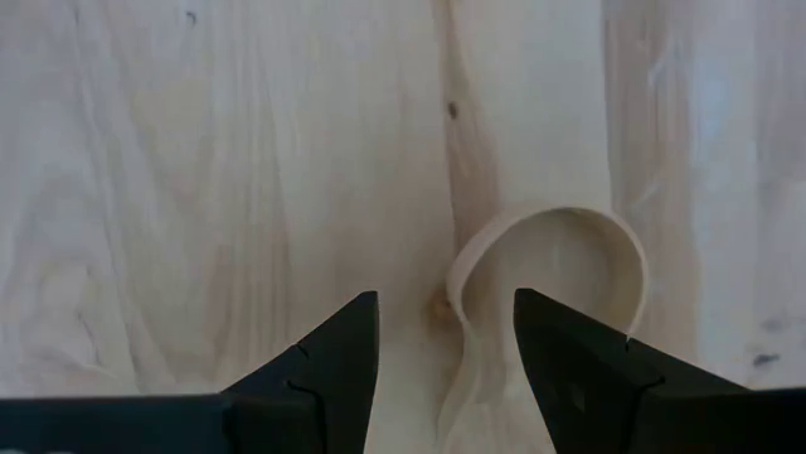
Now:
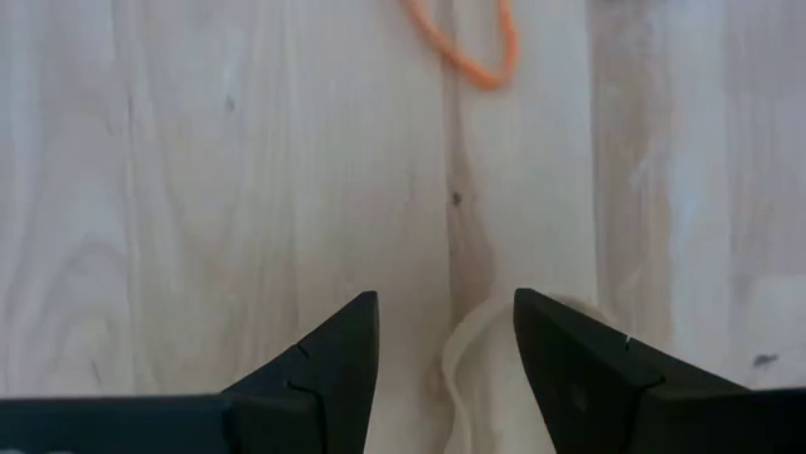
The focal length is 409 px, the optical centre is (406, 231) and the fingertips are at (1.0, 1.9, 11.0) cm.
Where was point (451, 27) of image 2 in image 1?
out of view
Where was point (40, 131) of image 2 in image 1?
out of view
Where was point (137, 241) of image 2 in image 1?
[108, 179]
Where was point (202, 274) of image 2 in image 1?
[182, 213]
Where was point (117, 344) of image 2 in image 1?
[102, 293]
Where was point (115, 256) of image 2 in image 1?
[86, 196]
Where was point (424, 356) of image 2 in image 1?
[426, 284]
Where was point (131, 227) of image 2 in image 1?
[100, 163]
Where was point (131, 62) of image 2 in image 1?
out of view
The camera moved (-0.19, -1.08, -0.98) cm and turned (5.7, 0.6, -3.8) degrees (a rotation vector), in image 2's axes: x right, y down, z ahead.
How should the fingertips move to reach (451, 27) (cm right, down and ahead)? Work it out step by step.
Match in image 1: out of view, so can't triangulate
Depth ≈ 12.7 cm
Right of the camera = (x - centre x) × depth / focal length = (451 - 406) × 12.7 / 409 = 1.4 cm
Down from the camera = (y - centre y) × depth / focal length = (27 - 231) × 12.7 / 409 = -6.3 cm
From the fingertips = (right, down, depth) - fingertips = (1.4, -6.3, 12.7) - (1.0, 1.9, 11.0) = (0.4, -8.2, 1.7) cm
Is that point where the fingertips would close? no
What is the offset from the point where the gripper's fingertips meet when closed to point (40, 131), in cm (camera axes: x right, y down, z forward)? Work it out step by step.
Match in image 1: out of view, so can't triangulate
Depth ≈ 11.4 cm
Right of the camera = (x - centre x) × depth / focal length = (40 - 406) × 11.4 / 409 = -10.2 cm
Down from the camera = (y - centre y) × depth / focal length = (131 - 231) × 11.4 / 409 = -2.8 cm
From the fingertips = (right, down, depth) - fingertips = (-10.2, -2.8, 11.4) - (1.0, 1.9, 11.0) = (-11.2, -4.7, 0.4) cm
Is that point where the fingertips would close? no
